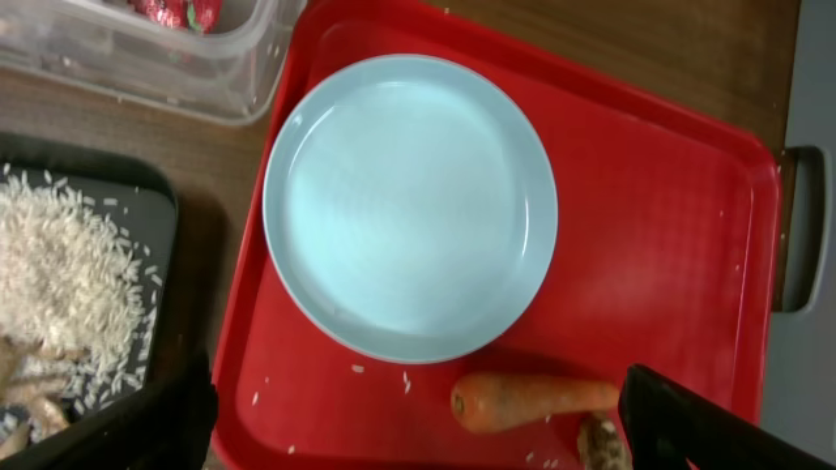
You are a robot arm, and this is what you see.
The direct distance between the red tray at <653, 235> and the black tray at <161, 208> works out to thirty-four centimetres.
Between the black tray at <161, 208> and the light-blue plate at <408, 203>, the lens is nearest to the black tray.
As for the carrot at <530, 401> and the red tray at <653, 235>, the farther away is the red tray.
The span of the light-blue plate at <408, 203> from edge to edge is nineteen centimetres.
